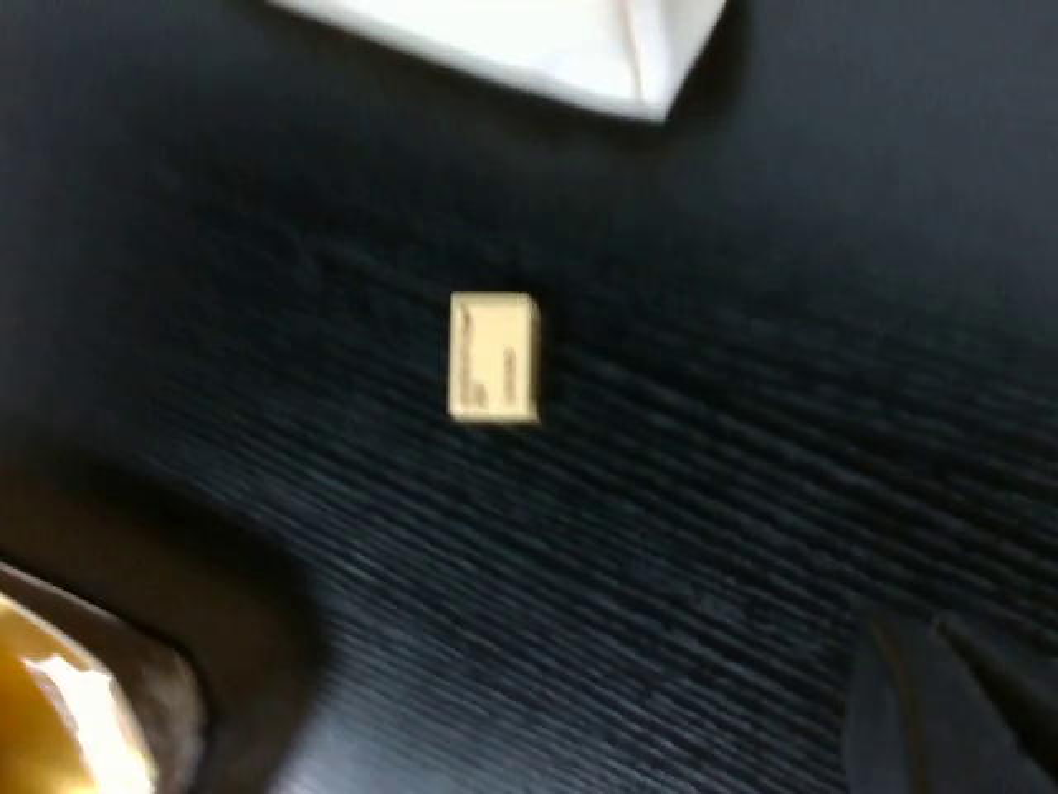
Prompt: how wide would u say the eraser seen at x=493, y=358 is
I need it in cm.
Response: about 2.5cm

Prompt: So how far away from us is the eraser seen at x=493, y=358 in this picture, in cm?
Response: about 28.0cm

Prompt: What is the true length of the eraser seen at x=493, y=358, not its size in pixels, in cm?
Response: about 3.7cm

